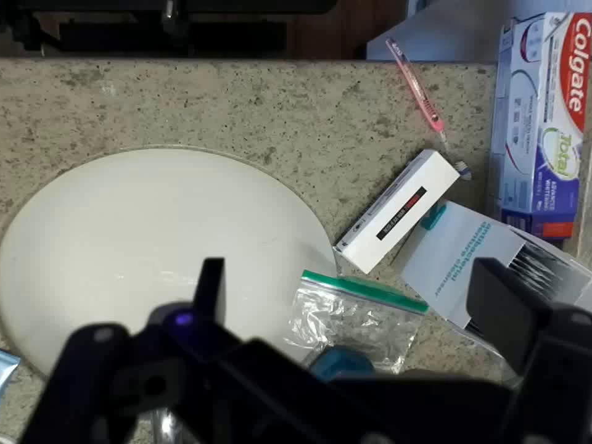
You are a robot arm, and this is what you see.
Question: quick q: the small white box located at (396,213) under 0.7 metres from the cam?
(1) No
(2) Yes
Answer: (2) Yes

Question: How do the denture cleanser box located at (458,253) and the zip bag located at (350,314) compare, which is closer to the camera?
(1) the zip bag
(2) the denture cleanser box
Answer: (2) the denture cleanser box

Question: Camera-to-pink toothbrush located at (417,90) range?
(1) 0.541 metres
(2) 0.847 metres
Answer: (1) 0.541 metres

